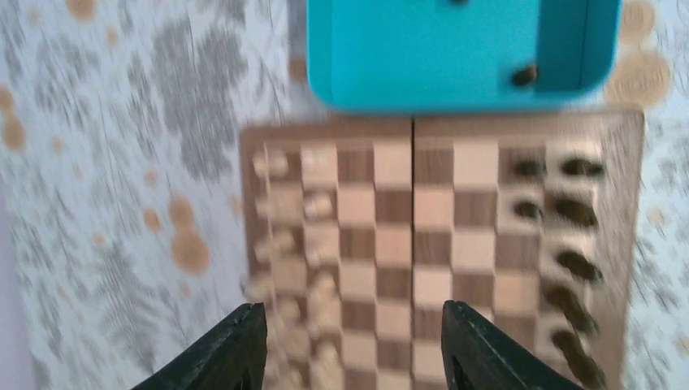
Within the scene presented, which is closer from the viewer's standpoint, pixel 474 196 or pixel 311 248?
pixel 474 196

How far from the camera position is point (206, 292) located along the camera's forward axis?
0.359 metres

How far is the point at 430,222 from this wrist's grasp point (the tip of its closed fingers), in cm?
17.9

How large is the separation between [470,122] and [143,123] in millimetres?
312

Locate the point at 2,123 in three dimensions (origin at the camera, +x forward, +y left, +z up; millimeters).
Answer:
(407, 400, 82)

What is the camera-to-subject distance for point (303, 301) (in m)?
0.302

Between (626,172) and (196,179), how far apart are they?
0.351 metres

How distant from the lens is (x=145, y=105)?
0.350 meters

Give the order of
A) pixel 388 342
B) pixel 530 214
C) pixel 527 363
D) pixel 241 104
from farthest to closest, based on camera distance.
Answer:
pixel 241 104 > pixel 388 342 > pixel 530 214 > pixel 527 363

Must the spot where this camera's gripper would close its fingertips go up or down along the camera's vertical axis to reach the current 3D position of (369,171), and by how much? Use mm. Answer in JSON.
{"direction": "up", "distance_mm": 52}

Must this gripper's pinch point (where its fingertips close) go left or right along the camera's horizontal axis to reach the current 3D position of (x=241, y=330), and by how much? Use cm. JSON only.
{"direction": "left", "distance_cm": 2.5}

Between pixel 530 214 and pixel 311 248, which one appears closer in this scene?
pixel 530 214

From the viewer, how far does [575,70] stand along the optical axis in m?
0.244

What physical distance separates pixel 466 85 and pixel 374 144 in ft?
0.271

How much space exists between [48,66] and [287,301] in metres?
0.364

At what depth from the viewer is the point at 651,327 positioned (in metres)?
0.256

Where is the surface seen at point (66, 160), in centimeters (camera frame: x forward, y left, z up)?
(38.8, 31.2, 3.7)

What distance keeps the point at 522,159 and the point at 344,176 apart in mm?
129

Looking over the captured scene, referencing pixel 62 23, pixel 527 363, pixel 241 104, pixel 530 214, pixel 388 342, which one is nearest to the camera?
pixel 527 363

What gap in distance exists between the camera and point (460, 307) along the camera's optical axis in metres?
0.084

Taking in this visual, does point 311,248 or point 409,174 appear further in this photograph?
point 311,248

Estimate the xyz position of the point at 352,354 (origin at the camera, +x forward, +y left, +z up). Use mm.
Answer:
(295, -5, -135)

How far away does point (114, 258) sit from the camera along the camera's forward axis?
387 millimetres

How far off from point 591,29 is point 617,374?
0.236 metres

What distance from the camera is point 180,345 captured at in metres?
0.378

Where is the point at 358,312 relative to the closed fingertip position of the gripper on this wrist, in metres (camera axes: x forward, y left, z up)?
(0.193, -0.009, -0.063)

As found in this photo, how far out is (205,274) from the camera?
357mm
